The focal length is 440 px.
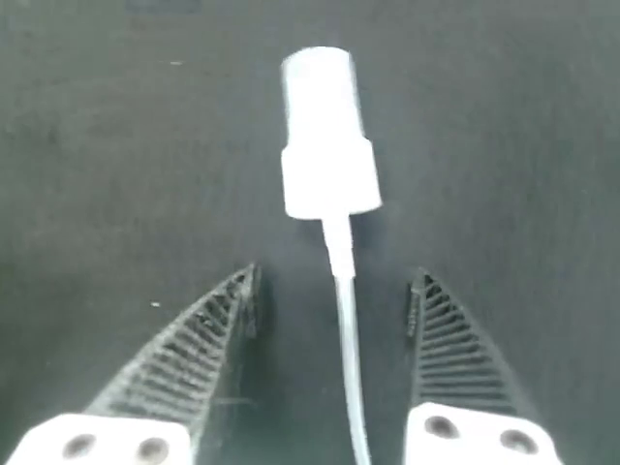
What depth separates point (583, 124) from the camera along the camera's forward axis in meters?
0.155

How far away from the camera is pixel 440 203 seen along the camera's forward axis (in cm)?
14.5

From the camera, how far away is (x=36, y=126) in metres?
0.128

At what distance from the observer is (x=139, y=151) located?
13.3 centimetres

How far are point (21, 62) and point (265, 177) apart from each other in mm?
78

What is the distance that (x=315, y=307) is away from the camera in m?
0.139

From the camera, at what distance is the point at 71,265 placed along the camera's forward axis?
0.419 ft

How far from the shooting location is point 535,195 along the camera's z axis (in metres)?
0.151

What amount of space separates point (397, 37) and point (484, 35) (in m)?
0.031

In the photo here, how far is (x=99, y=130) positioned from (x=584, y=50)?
0.545 ft

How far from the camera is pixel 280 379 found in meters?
0.137

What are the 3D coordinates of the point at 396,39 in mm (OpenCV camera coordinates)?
(26, -64, 145)

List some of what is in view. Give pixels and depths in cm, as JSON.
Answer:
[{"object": "black bench", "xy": [106, 145], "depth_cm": 13.1}]

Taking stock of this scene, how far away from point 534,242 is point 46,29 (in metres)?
0.169

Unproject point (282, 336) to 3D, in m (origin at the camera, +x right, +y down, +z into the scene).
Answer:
(-0.011, 0.033, 0.138)
